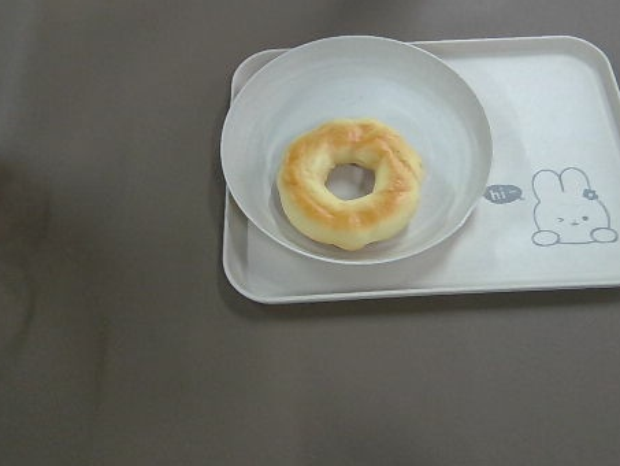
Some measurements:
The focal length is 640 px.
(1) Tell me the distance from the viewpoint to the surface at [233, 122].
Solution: It's about 18.9 in away.
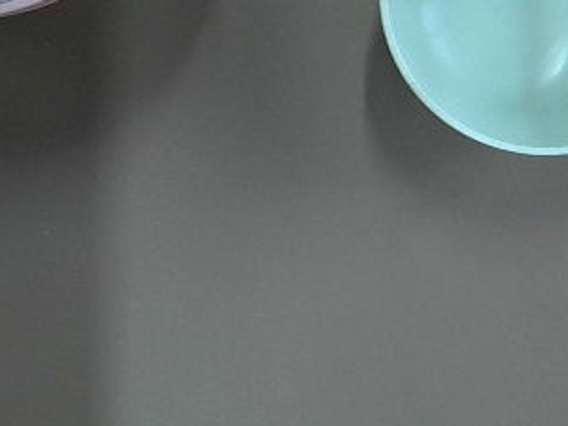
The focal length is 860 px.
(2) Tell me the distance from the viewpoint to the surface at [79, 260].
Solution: It's about 15.8 in away.
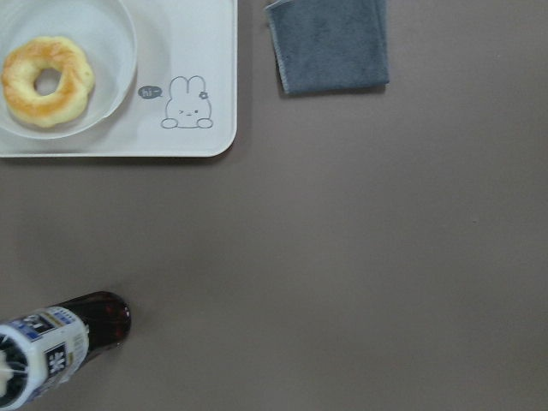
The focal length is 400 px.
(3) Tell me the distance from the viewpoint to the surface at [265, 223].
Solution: It's about 17.6 in away.
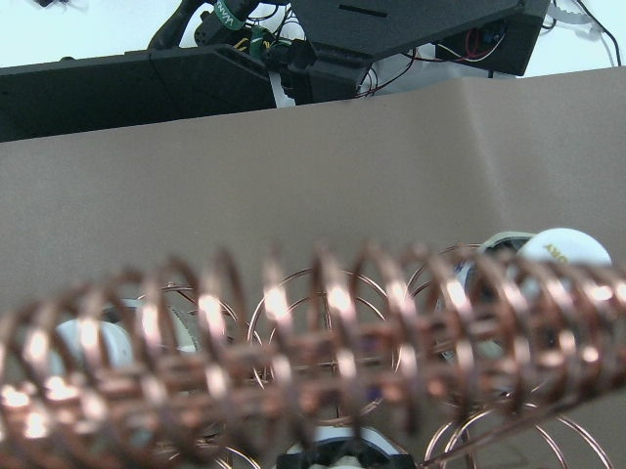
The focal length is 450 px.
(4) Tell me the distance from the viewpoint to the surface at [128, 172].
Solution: It's about 17.4 in away.
